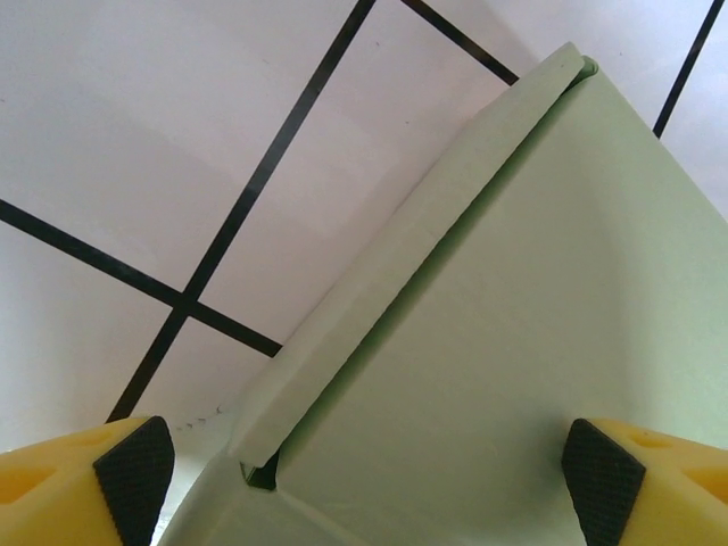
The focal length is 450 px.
The camera is separated from the green panel seen at 512,341 by 89 mm.
Looking through the camera, pixel 579,346 is about 94 mm away.
Pixel 324,410 is at a depth of 75 mm.
